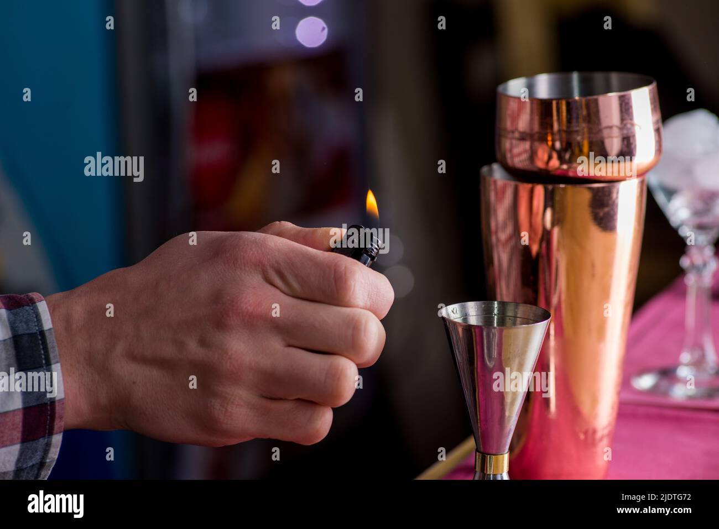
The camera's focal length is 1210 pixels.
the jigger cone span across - 42 mm.
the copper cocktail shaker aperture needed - 80 mm.
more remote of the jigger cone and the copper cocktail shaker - The copper cocktail shaker.
